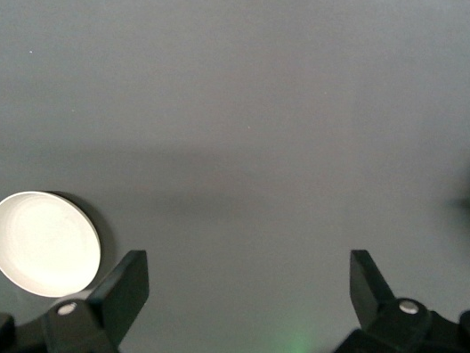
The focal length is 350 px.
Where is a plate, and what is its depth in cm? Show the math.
Location: (44, 245)
Edges: (2, 201), (86, 285)
Apparent size = sqrt((86 - 2)^2 + (285 - 201)^2) = 119 px
Real size: about 20.1 cm
Depth = focal length * real size / apparent size = 350 * 20.1 / 119 = 59.1 cm
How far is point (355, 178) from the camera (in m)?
0.535
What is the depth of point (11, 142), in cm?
56.7
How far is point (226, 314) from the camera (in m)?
0.616
